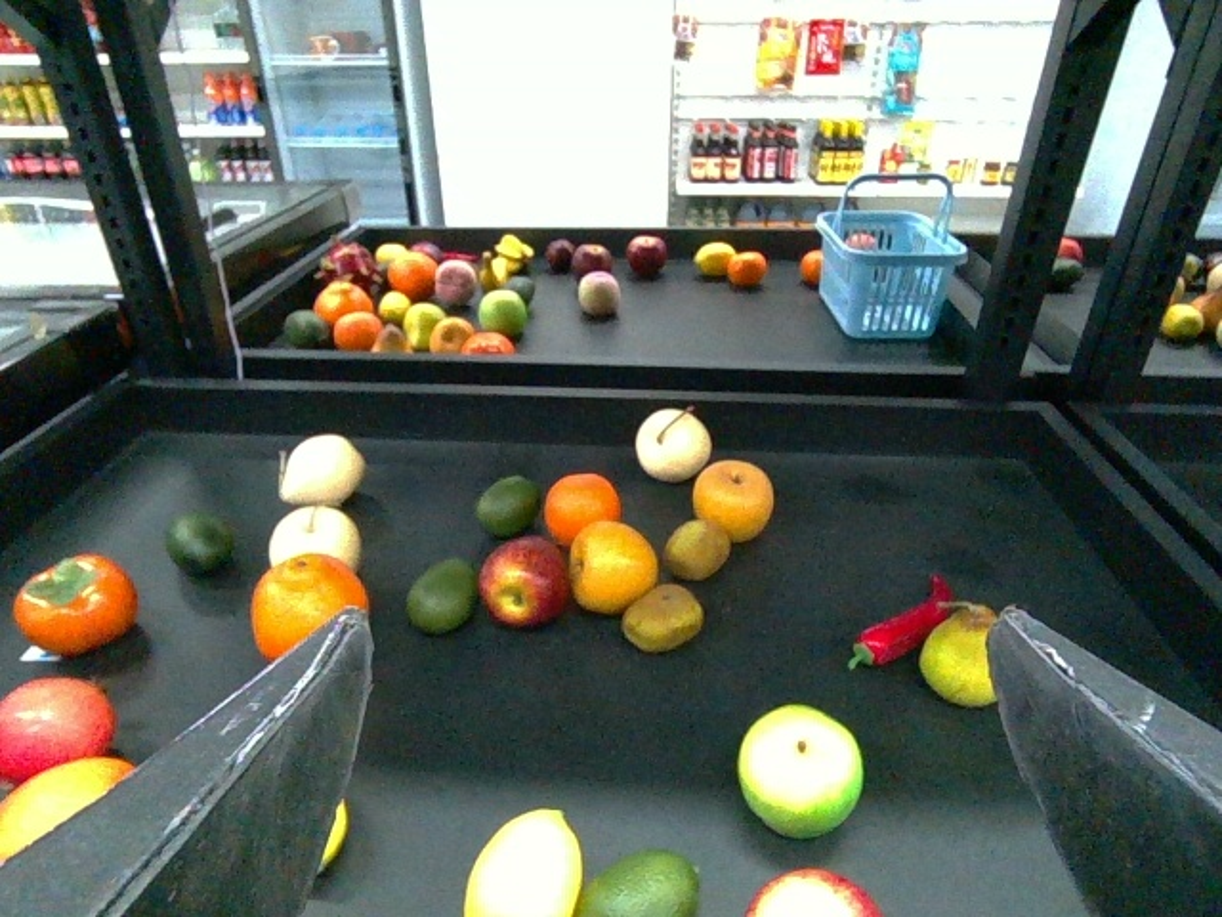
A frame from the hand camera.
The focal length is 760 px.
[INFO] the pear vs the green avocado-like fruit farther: the pear
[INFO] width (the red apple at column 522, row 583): 8cm
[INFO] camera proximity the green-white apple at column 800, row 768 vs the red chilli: the green-white apple
